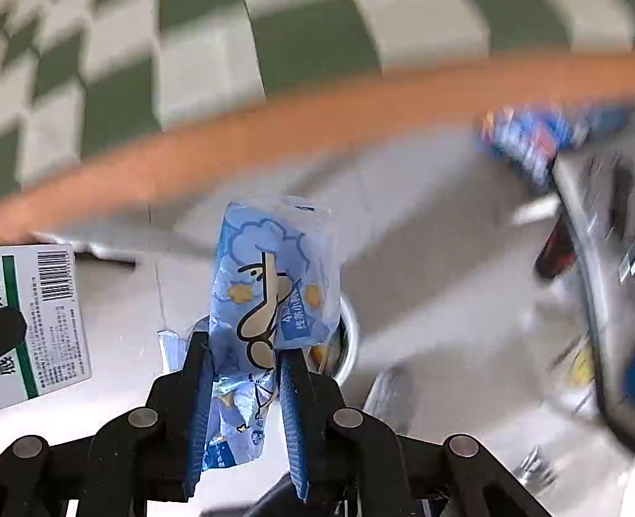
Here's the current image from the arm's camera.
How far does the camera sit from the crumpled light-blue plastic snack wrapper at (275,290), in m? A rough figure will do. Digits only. 0.11
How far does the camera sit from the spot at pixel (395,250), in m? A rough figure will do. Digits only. 0.92
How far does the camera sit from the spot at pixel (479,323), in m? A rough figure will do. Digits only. 0.87
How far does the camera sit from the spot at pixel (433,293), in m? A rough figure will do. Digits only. 0.89
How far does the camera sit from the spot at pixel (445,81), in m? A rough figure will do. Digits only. 0.21
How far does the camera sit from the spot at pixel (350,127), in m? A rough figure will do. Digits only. 0.22
